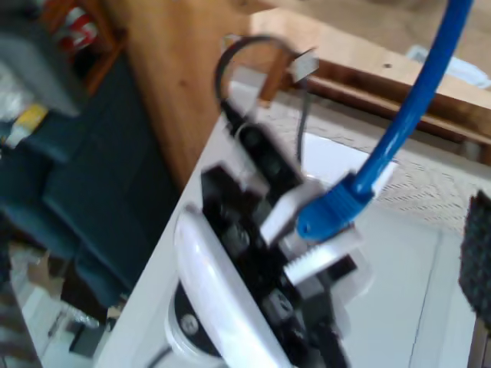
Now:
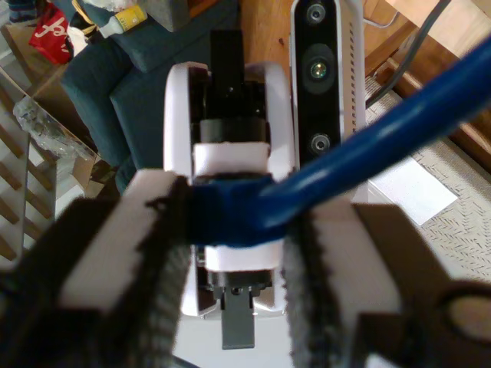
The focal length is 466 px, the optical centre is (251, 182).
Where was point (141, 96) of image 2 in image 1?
[72, 185]
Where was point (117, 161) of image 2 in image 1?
[71, 252]
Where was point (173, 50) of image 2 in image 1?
[85, 130]
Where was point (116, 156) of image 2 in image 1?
[69, 248]
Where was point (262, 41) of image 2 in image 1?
[165, 88]
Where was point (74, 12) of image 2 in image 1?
out of view
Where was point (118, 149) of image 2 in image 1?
[69, 243]
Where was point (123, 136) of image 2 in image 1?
[69, 229]
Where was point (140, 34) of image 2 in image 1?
[47, 128]
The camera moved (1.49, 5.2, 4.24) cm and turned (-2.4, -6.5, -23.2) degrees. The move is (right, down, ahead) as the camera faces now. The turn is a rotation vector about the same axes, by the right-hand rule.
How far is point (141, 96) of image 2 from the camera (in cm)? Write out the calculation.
Same point in image 1: (72, 185)
Lens distortion: small
Without the rotation = (72, 185) rotated by (2.4, 6.5, 23.2) degrees = (145, 108)
Shift in y = 108 − 96 = 12 px
Pixels from centre = 108 − 182 = -74 px
Depth = (focal length × move down − pixels from centre × move ahead) ÷ shift = (466 × 5.2 − (-74) × 4.24) ÷ 12 = (2423.2 − (-313.76)) ÷ 12 = 2736.96 ÷ 12 = 228.1 cm
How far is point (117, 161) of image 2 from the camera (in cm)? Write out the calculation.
Same point in image 1: (71, 252)
Lens distortion: small
Without the rotation = (71, 252) rotated by (2.4, 6.5, 23.2) degrees = (120, 167)
Shift in y = 167 − 161 = 6 px, too small to triangulate
Estimated depth ≈ 261.1 cm
